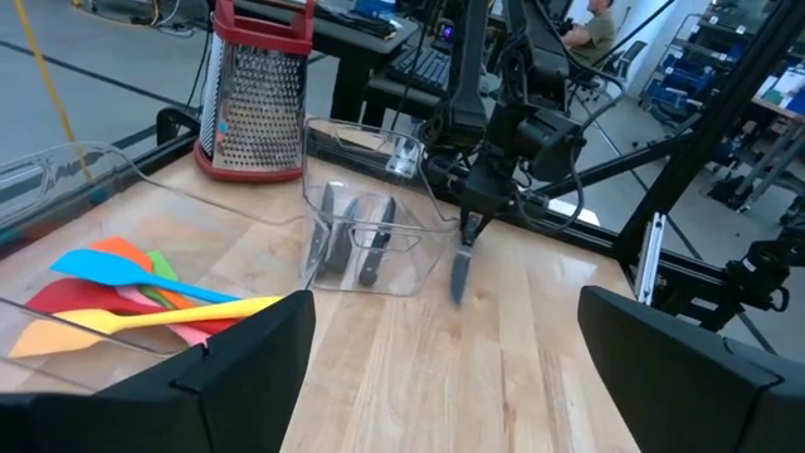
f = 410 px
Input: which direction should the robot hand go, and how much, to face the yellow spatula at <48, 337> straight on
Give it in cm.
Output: 29.1 centimeters left and 13.2 centimeters down.
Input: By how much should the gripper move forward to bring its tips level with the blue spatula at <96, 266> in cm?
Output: 22.9 centimeters more.
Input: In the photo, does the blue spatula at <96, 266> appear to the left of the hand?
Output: Yes.
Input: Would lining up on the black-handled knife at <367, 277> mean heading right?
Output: No.
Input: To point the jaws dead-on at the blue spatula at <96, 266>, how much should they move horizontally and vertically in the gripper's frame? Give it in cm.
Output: Move 28.6 centimeters left and 9.7 centimeters down.
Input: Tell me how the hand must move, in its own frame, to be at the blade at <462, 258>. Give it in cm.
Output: It's 6.4 centimeters right, 16.6 centimeters down and 40.5 centimeters forward in the gripper's frame.
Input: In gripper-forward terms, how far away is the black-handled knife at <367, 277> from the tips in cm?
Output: About 30.8 centimeters.
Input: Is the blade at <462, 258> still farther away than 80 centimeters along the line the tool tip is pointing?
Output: No.
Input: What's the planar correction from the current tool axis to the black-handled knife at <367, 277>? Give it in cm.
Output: It's 5.3 centimeters left and 14.6 centimeters down.
